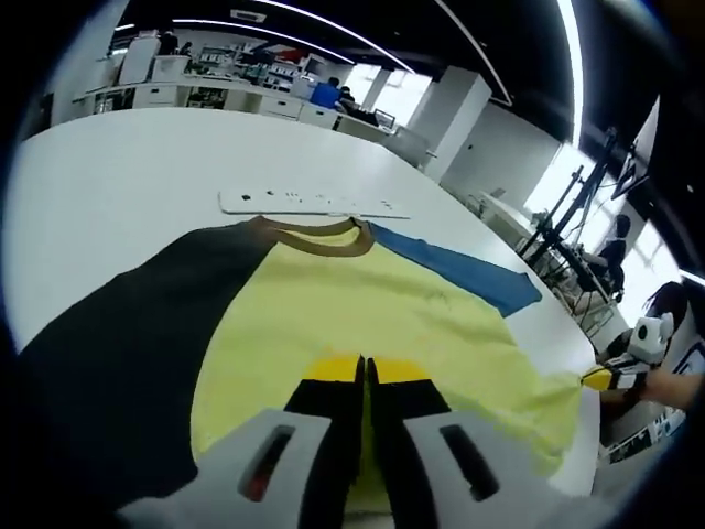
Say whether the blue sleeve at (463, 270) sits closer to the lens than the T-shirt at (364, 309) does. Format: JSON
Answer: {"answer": false}
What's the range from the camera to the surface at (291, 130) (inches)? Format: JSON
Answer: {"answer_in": 22.0}
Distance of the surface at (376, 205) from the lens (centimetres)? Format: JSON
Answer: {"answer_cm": 36.8}
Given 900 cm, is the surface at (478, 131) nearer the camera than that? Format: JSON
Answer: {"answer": true}
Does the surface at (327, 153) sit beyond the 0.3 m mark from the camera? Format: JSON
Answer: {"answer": true}
